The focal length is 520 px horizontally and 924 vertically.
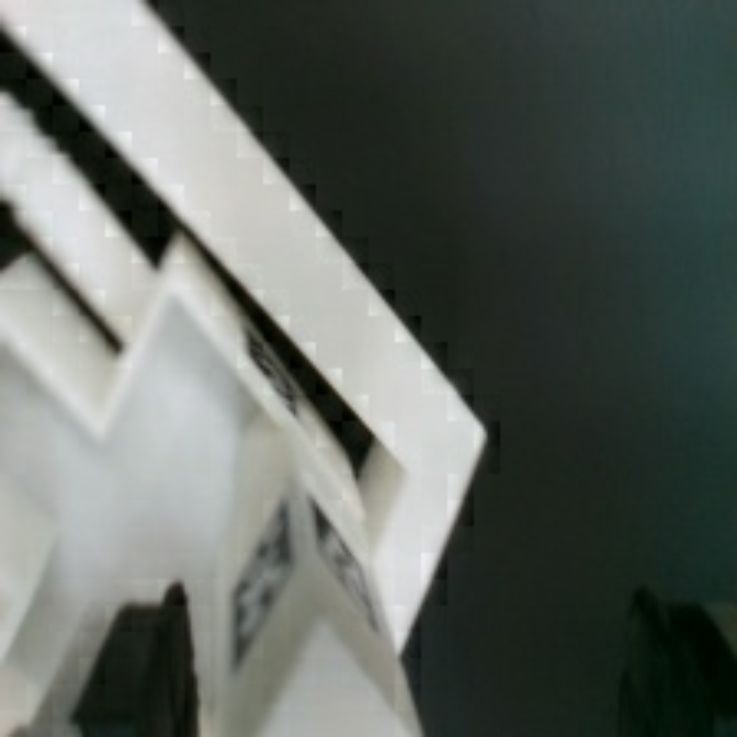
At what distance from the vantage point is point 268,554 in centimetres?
12.5

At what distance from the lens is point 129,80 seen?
0.13 meters

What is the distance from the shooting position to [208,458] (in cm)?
17.3

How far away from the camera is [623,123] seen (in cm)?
19.1

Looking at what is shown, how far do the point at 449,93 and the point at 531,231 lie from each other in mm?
43

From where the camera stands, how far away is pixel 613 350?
0.669ft

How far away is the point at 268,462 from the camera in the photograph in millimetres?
149

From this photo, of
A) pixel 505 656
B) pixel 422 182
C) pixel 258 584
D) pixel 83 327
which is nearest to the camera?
pixel 258 584

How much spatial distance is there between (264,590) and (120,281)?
0.225ft

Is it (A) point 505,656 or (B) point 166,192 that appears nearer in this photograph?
(B) point 166,192

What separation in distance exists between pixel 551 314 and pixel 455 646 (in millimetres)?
82

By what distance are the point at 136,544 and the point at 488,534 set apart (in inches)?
4.99

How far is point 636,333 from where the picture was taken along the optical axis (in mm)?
205

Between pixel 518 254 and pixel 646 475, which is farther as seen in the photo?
pixel 646 475

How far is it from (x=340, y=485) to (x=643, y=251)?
0.428 ft

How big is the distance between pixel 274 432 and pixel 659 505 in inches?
6.51

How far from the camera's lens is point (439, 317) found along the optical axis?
0.18 metres

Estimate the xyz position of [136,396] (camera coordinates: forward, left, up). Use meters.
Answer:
(0.165, 0.075, -0.006)

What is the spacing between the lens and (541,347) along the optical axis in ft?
0.65

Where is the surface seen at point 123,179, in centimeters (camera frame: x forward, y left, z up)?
(15.6, 7.5, 3.1)

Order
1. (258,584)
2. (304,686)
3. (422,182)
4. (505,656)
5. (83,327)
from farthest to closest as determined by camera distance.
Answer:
1. (505,656)
2. (422,182)
3. (83,327)
4. (258,584)
5. (304,686)

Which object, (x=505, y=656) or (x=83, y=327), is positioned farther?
(x=505, y=656)

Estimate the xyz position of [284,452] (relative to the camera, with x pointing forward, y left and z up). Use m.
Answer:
(0.142, 0.024, -0.014)
